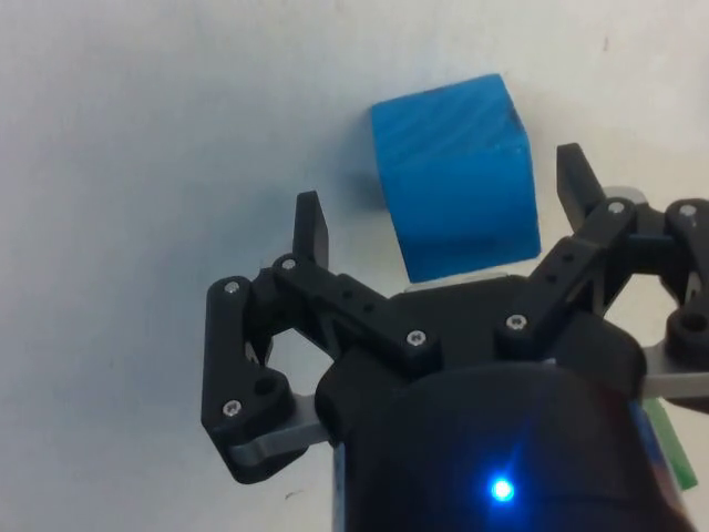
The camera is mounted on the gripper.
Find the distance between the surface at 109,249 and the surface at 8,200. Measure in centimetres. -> My estimate is 4.4cm.
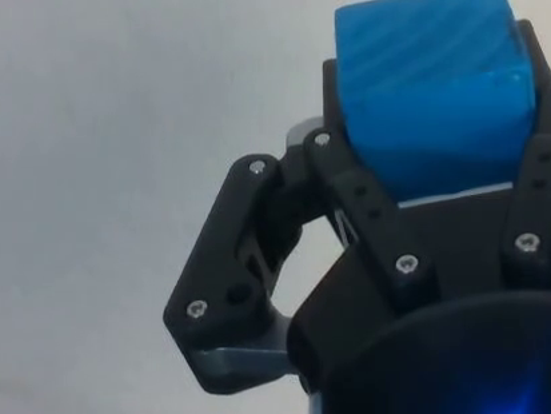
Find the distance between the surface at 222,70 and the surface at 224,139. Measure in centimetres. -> My estimate is 4.5cm.
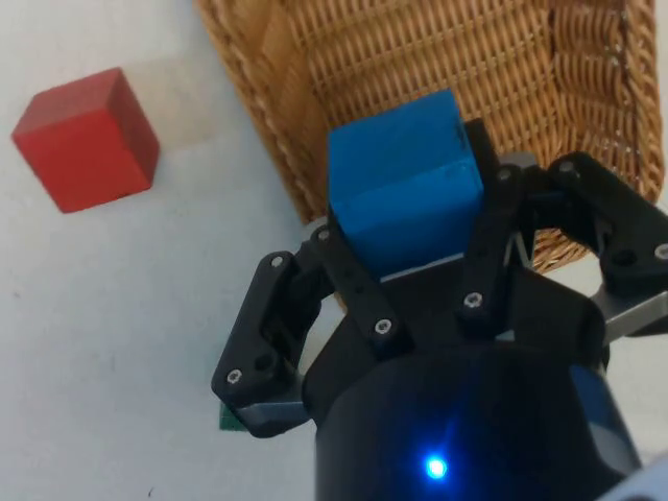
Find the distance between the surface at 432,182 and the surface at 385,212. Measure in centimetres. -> My estimate is 1.6cm.
